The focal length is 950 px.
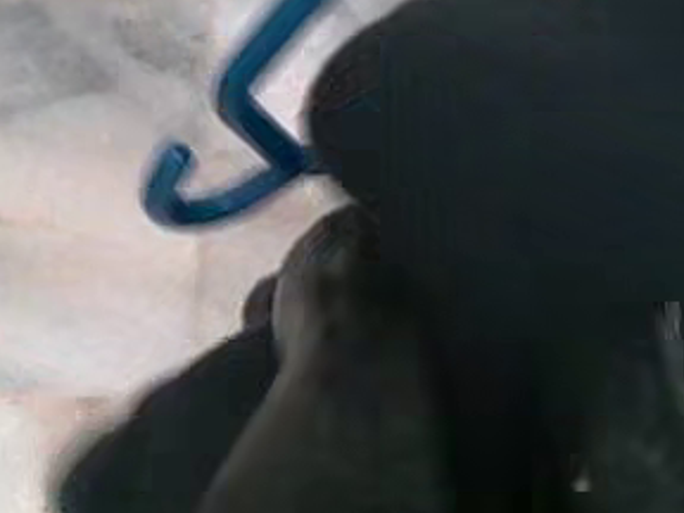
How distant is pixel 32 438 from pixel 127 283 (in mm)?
139

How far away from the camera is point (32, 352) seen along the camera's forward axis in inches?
30.03

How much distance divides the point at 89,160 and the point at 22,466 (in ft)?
0.83

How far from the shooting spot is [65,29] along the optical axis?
841 mm

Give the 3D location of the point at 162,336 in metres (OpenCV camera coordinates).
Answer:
(-0.142, 0.064, 0.766)

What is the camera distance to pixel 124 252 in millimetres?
785

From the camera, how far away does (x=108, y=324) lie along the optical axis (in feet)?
2.52

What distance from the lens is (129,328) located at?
2.517 feet

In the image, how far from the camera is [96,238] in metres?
0.79

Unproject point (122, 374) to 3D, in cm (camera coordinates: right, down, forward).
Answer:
(-17.2, 9.3, 75.7)

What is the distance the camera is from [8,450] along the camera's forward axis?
741mm

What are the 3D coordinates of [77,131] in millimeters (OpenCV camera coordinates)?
(-226, -107, 815)

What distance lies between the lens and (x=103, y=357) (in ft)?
2.50

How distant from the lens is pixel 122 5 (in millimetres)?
848
